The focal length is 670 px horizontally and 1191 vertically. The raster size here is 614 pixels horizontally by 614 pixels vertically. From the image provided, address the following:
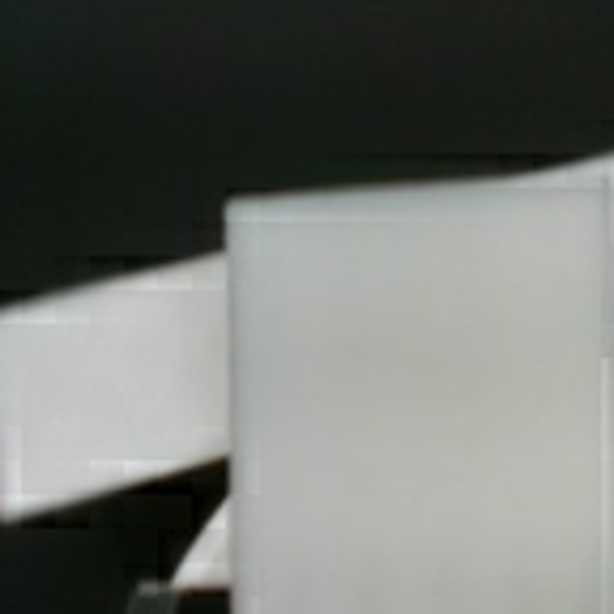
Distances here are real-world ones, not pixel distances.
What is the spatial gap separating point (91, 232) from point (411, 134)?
0.074m

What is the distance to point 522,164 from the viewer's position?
0.149 m

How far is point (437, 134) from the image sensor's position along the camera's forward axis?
0.494ft

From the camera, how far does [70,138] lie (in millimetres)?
158

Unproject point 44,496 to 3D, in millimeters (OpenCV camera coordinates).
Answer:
(-48, 20, 131)

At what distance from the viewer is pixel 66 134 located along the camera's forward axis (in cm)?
15.8

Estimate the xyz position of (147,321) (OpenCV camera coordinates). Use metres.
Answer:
(-0.029, 0.001, 0.127)

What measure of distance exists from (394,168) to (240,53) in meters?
0.038

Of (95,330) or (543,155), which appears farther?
(543,155)

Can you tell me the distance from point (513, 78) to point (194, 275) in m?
0.075

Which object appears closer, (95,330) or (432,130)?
(95,330)

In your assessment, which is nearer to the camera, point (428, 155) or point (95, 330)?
point (95, 330)

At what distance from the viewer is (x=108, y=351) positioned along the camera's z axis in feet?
0.419

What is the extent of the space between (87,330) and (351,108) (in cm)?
6.2

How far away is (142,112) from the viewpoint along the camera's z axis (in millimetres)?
156

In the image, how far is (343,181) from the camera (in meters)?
0.153

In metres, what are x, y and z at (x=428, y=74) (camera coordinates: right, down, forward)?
(0.027, -0.030, 0.150)

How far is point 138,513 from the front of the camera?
16.1 centimetres

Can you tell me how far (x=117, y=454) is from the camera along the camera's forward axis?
0.129 meters

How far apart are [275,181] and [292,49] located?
0.057ft

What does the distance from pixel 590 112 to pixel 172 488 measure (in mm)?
107
